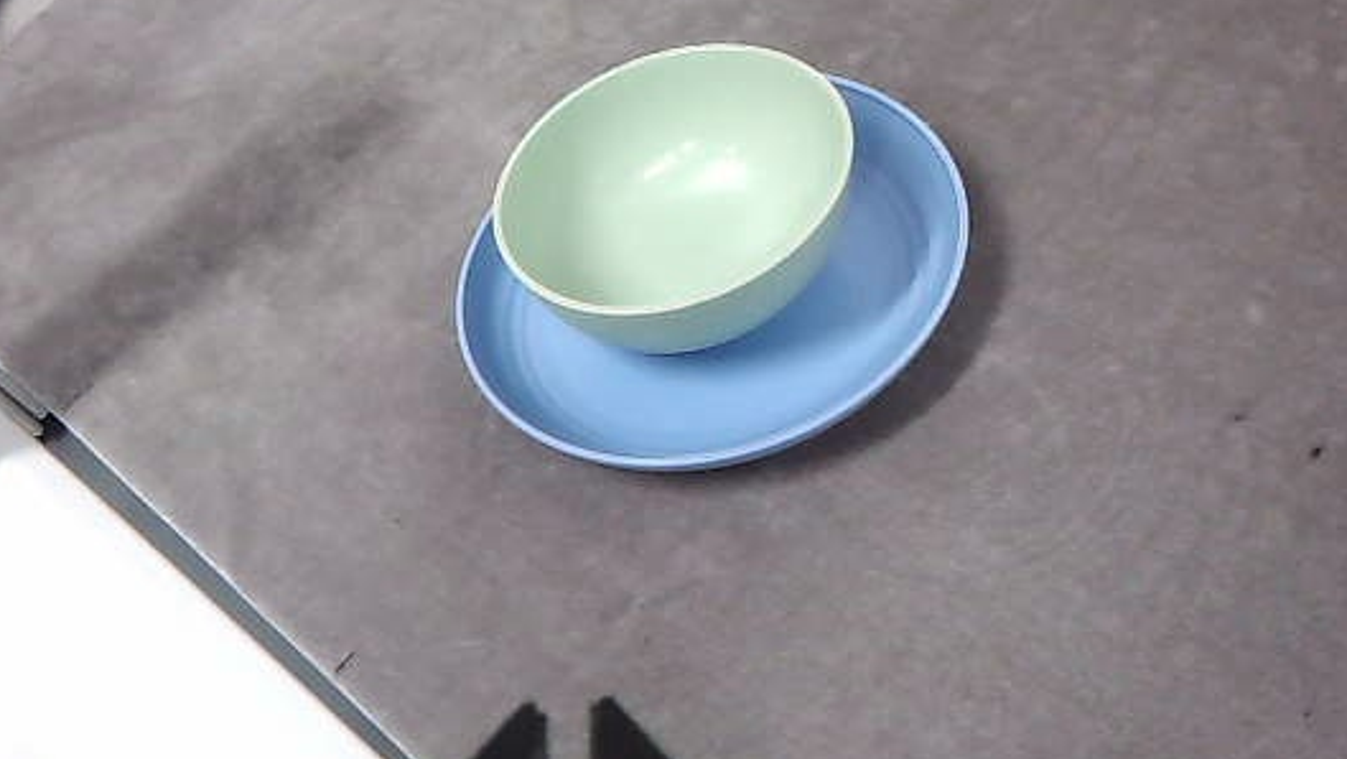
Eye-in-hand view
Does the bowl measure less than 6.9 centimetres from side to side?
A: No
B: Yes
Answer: A
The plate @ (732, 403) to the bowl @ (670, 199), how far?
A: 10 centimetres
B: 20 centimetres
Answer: A
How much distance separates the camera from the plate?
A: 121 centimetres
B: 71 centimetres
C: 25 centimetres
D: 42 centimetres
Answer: D
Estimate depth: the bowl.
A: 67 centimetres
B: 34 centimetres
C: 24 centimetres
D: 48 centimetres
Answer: D
